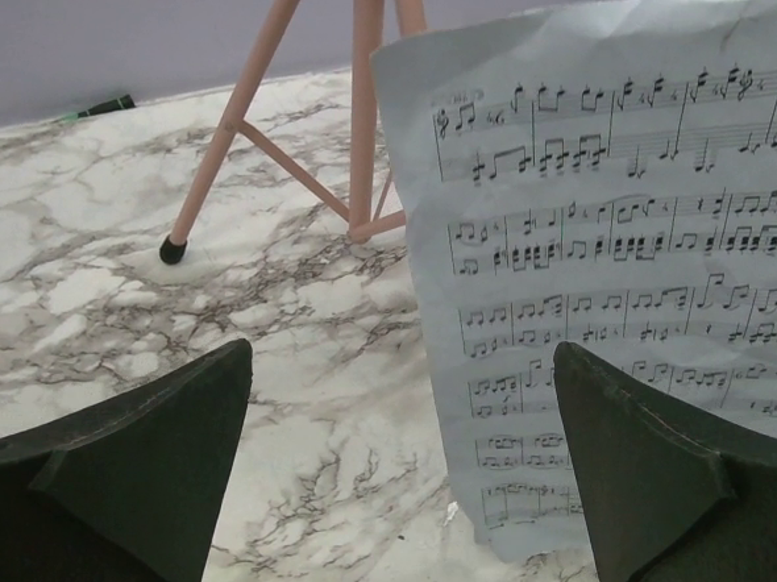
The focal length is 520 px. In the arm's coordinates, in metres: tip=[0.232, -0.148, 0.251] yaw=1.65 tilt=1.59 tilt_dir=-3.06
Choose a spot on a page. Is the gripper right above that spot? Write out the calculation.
Page: pixel (619, 182)
Going straight down, the gripper lands at: (371, 560)
Gap right in the picture ≈ 0.066 m
Gap up in the picture ≈ 0.053 m
Picture right, in the arm's axes = (cos(yaw), sin(yaw)) = (cos(1.65), sin(1.65)) = (-0.079, 0.997)
Picture up, in the arm's axes = (-sin(yaw), cos(yaw)) = (-0.997, -0.079)
Move = gap right × picture right + gap up × picture up = 0.066 × (-0.079, 0.997) + 0.053 × (-0.997, -0.079) = (-0.058, 0.062) m
New position = tip + move = (0.232, -0.148) + (-0.058, 0.062) = (0.174, -0.086) m
Distance to move = √((-0.058)² + 0.062²) = 0.085 m
Lined up (within 0.02 m)? 0.085 ≥ 0.02, so no
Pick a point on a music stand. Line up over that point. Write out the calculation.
Music stand: pixel (227, 133)
Going straight down, the gripper lands at: (371, 560)
Gap right in the picture ≈ -0.127 m
Gap up in the picture ≈ 0.245 m
Picture right, in the arm's axes = (cos(yaw), sin(yaw)) = (cos(1.65), sin(1.65)) = (-0.079, 0.997)
Picture up, in the arm's axes = (-sin(yaw), cos(yaw)) = (-0.997, -0.079)
Move = gap right × picture right + gap up × picture up = -0.127 × (-0.079, 0.997) + 0.245 × (-0.997, -0.079) = (-0.234, -0.146) m
New position = tip + move = (0.232, -0.148) + (-0.234, -0.146) = (-0.002, -0.294) m
Distance to move = √((-0.234)² + (-0.146)²) = 0.276 m
Lined up before moving (within 0.02 m)? 0.276 ≥ 0.02, so no
